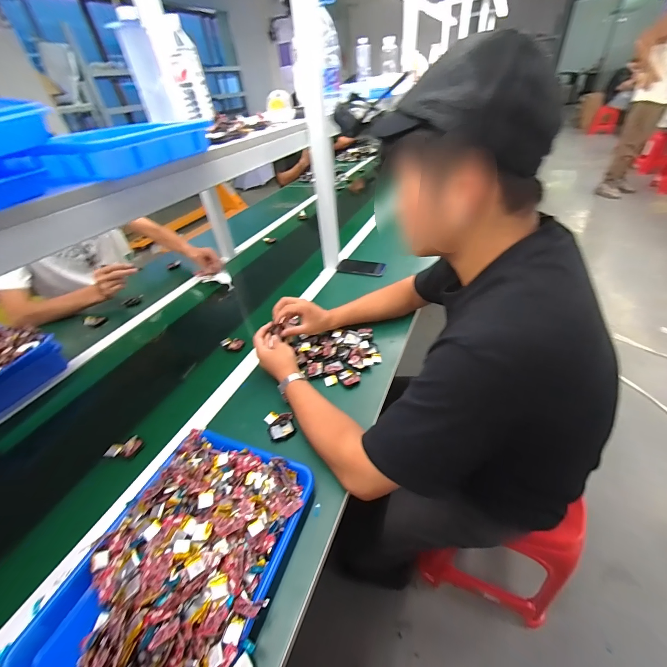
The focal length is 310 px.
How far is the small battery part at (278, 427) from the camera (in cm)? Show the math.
Edge pixels: (267, 427), (296, 427)
True size ≈ 5.4 cm
Size in the image = 296 − 267 = 29 px
Distance = focal length × true size ÷ size in the image = 310 × 5.4 ÷ 29 = 57.7 cm
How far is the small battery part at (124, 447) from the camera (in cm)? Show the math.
Edge pixels: (104, 457), (143, 441)
True size ≈ 7.9 cm
Size in the image = √((143 − 104)² + (457 − 441)²) = 42 px
Distance = focal length × true size ÷ size in the image = 310 × 7.9 ÷ 42 = 58.3 cm
